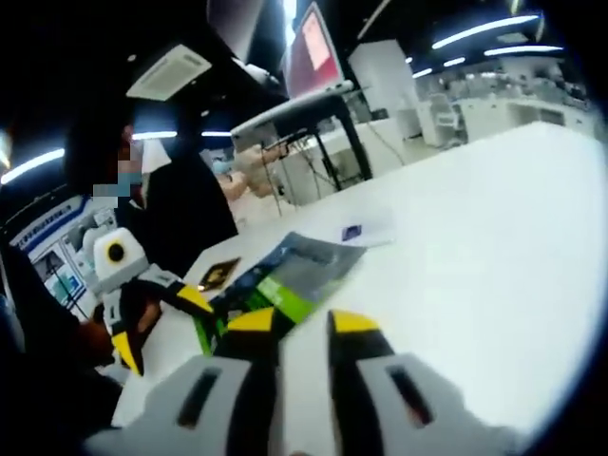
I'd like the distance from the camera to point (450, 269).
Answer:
11.5 cm
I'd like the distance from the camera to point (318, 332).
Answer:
12.0 cm
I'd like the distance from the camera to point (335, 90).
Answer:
32.2 cm
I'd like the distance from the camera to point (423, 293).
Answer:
11.2 cm
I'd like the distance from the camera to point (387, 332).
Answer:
10.1 cm
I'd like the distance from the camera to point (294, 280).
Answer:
17.7 cm
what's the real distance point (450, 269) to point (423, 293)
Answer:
3.0 cm
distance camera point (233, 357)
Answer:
6.7 cm
